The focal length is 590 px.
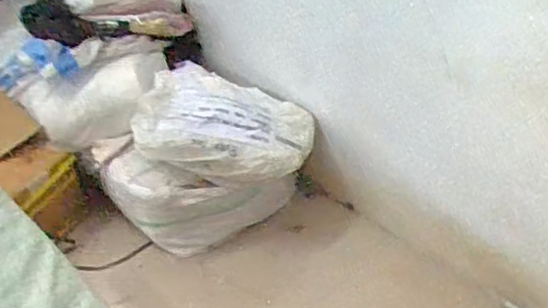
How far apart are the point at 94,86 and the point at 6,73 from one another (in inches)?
7.16

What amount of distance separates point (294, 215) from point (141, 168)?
43.0 centimetres

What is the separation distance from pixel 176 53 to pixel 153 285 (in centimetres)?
54.4

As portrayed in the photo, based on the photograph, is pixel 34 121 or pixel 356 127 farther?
pixel 356 127

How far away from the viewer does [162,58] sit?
139.8 centimetres

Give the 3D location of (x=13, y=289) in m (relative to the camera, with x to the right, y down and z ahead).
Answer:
(-0.273, 0.142, 0.620)

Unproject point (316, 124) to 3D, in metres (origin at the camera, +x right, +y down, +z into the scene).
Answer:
(0.105, -0.073, 1.465)

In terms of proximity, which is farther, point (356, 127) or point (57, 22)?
point (356, 127)

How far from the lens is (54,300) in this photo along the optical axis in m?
0.63

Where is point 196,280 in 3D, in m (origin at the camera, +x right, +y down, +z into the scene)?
(-0.182, 0.296, 1.385)

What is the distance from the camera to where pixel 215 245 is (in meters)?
1.42

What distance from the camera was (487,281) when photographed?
4.321 ft

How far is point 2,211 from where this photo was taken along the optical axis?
64.8 cm

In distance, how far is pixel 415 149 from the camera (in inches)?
54.94

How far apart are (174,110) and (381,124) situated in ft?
1.60

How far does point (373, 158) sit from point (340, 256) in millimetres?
258

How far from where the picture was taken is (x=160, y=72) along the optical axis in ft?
4.37

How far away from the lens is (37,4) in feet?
4.17

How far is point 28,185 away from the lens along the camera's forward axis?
4.250 feet

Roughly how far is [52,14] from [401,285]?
99.6 cm
